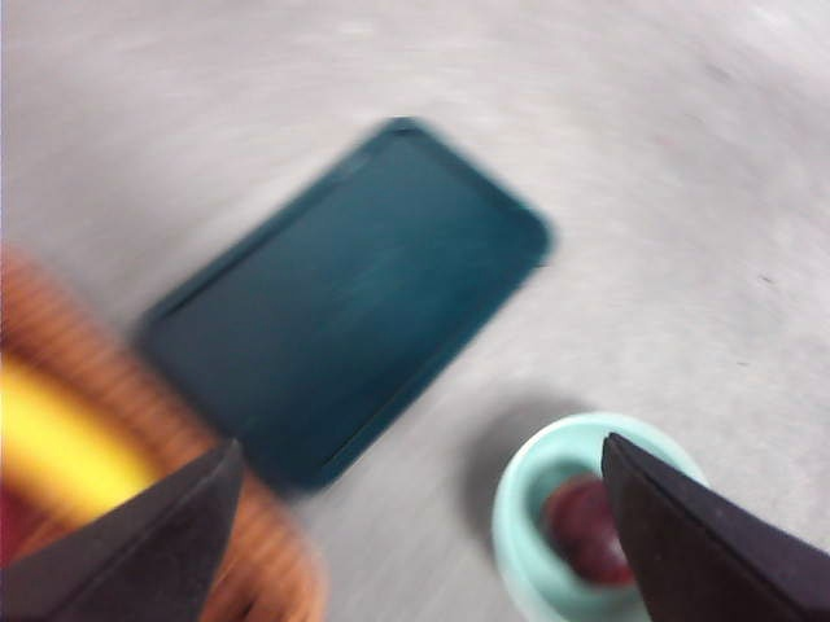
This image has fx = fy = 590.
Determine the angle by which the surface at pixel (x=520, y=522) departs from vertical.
84°.
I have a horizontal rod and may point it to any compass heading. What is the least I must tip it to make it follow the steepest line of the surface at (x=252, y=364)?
1°.
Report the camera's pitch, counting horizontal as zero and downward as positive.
68°.
